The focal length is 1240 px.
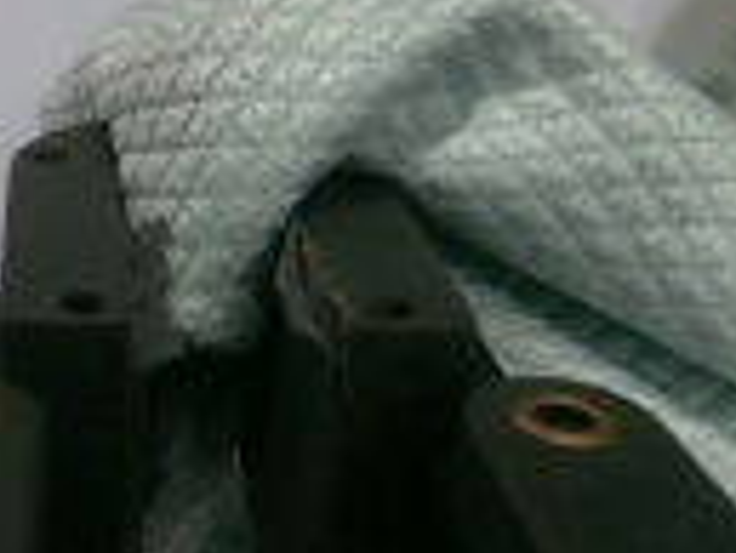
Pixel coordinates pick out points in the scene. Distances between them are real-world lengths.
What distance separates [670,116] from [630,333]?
1.9 cm

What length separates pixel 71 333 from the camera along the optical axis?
7.9cm

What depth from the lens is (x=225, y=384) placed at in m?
0.102

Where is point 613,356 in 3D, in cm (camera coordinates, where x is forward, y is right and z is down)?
(11.4, 2.0, 0.7)

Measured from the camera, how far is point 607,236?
109 millimetres

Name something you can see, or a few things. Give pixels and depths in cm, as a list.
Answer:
- pale green quilted cloth (550,168): 10.9 cm

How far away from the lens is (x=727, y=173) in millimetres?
111

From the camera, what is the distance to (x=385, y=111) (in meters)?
0.105

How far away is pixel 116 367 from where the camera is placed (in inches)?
3.15

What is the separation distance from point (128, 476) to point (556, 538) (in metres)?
0.028

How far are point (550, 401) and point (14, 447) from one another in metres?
0.034

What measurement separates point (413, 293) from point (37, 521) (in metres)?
0.032

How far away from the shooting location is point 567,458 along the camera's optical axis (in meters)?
0.077

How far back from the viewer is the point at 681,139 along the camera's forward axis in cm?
11.0

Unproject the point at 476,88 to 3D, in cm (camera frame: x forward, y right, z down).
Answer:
(10.8, 0.9, -1.6)
